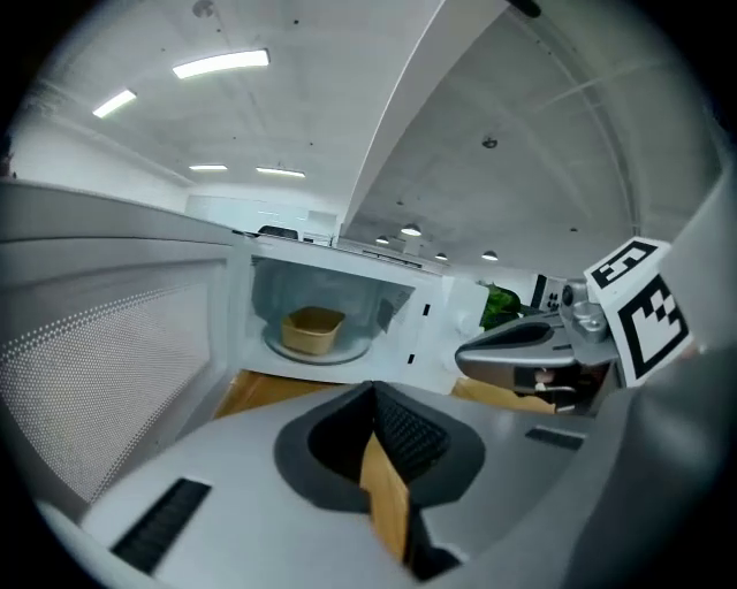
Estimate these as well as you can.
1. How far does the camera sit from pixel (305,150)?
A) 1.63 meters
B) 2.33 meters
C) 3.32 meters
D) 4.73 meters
C
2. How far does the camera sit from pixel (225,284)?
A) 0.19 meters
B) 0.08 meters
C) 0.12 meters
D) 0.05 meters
A
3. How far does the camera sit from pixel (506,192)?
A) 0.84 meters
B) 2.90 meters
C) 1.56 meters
B
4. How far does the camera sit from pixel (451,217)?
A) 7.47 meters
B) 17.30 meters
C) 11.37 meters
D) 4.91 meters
D
